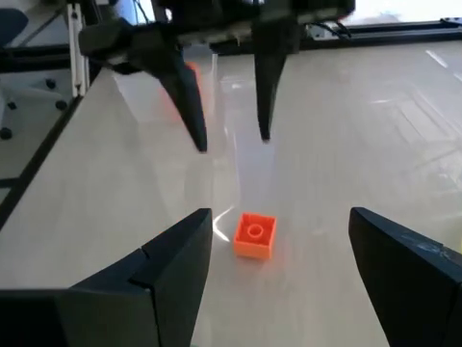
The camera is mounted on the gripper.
In the left-right direction, how far is the orange block @ <253, 244> from the fingers in centimeters? Digits only. Positive means right.
Answer:
-1.5
How far must the jaws travel forward to reach the level of the orange block @ <253, 244> in centimeters? Digits only.
Answer:
12.6
How far up or down in the gripper frame must the TCP shift to be aligned with the orange block @ <253, 244> in centimeters? Digits only. Use signs: + is up.
Answer:
-9.2
